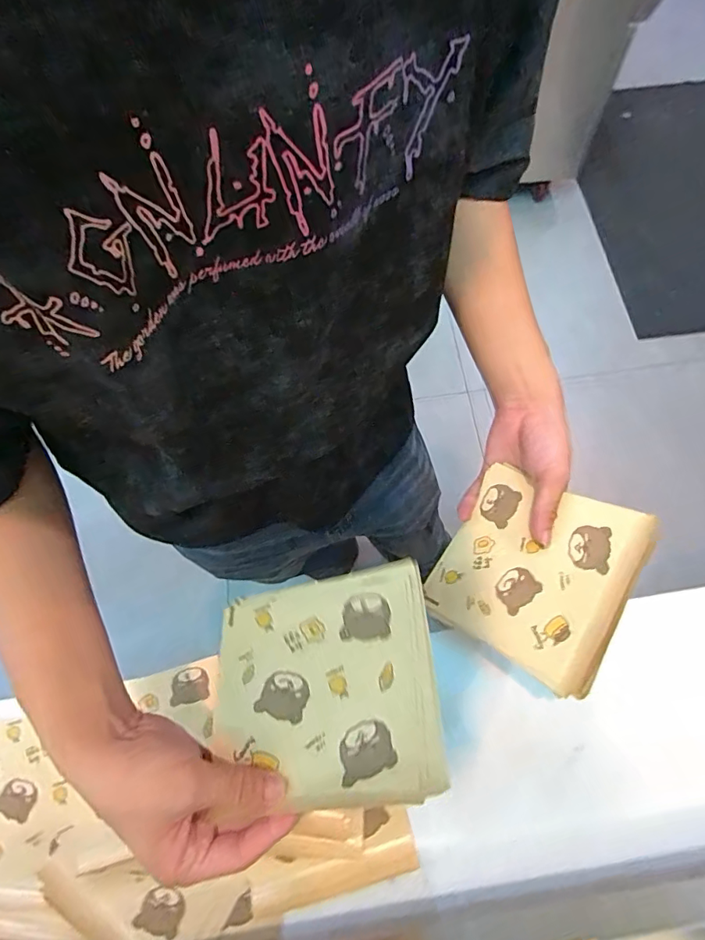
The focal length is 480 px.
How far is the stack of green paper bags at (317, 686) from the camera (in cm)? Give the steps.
Endpoints: (355, 572), (355, 808)
Physical size ≈ 15.9 cm
Apparent size = 808 - 572 = 236 px
Depth = focal length * physical size / apparent size = 480 * 15.9 / 236 = 32.3 cm
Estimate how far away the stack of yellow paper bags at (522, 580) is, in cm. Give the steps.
Endpoints: (642, 511), (559, 697)
Physical size ≈ 16.8 cm
Apparent size = sqrt((642 - 559)^2 + (697 - 511)^2) = 204 px
Depth = focal length * physical size / apparent size = 480 * 16.8 / 204 = 39.5 cm
